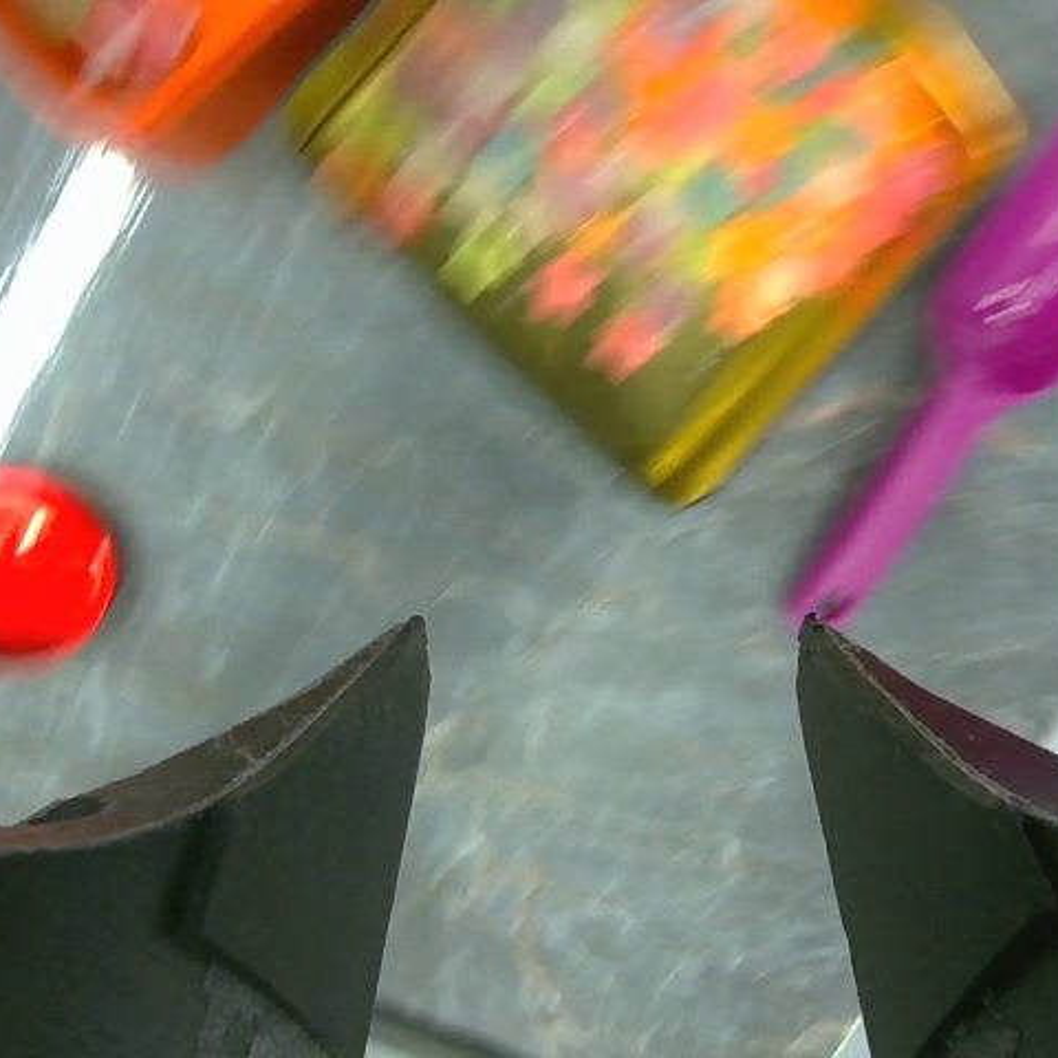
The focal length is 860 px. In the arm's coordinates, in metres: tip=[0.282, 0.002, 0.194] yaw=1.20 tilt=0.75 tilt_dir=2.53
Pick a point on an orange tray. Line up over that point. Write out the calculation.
Orange tray: at (254, 45)
Where the gripper would land: (512, 522)
Offset right in the image ≈ -0.071 m
Offset up in the image ≈ 0.140 m
Image right, in the arm's axes = (cos(yaw), sin(yaw)) = (cos(1.20), sin(1.20)) = (0.362, 0.932)
Image up, in the arm's axes = (-sin(yaw), cos(yaw)) = (-0.932, 0.362)
Move = offset right × image right + offset up × image up = -0.071 × (0.362, 0.932) + 0.140 × (-0.932, 0.362) = (-0.156, -0.015) m
Goal = tip + move = (0.282, 0.002) + (-0.156, -0.015) = (0.126, -0.013) m
Distance to move = √((-0.156)² + (-0.015)²) = 0.157 m
Lined up already (within 0.02 m)? 0.157 ≥ 0.02, so no
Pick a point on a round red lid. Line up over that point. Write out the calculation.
Round red lid: at (23, 578)
Where the gripper would land: (512, 522)
Offset right in the image ≈ -0.166 m
Offset up in the image ≈ -0.012 m
Image right, in the arm's axes = (cos(yaw), sin(yaw)) = (cos(1.20), sin(1.20)) = (0.362, 0.932)
Image up, in the arm's axes = (-sin(yaw), cos(yaw)) = (-0.932, 0.362)
Move = offset right × image right + offset up × image up = -0.166 × (0.362, 0.932) + (-0.012) × (-0.932, 0.362) = (-0.049, -0.159) m
Goal = tip + move = (0.282, 0.002) + (-0.049, -0.159) = (0.233, -0.157) m
Distance to move = √((-0.049)² + (-0.159)²) = 0.166 m
Lined up already (within 0.02 m)? 0.166 ≥ 0.02, so no
